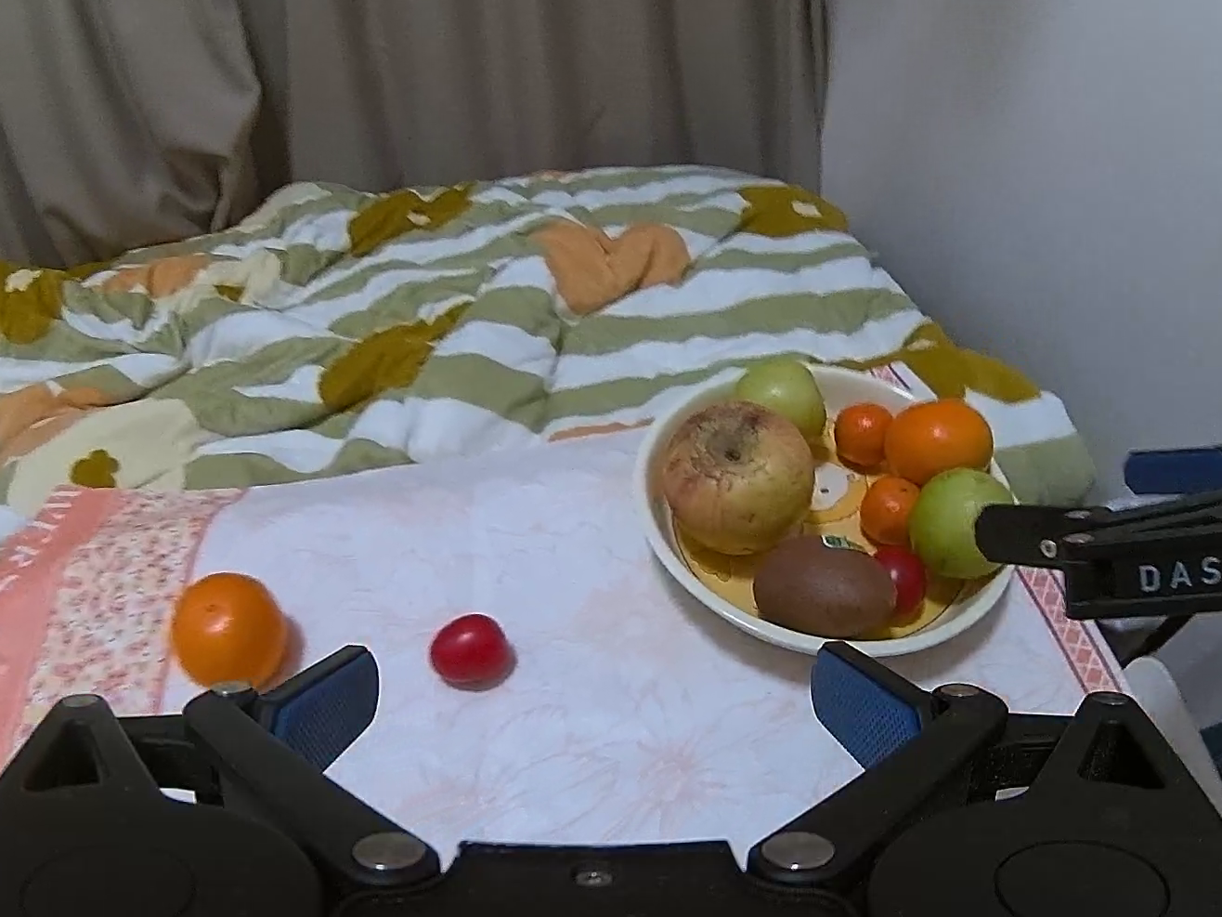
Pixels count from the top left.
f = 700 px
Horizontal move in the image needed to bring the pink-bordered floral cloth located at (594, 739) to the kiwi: right.
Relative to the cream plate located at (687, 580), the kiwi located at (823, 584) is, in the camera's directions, 5.4 centimeters right, 0.1 centimeters down and 2.1 centimeters back.
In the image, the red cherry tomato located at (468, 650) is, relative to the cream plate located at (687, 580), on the left.
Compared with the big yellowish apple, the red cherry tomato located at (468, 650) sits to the left in the photo.
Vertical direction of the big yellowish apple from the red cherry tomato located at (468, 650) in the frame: up
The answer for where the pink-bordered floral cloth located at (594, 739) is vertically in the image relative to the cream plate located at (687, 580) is down.
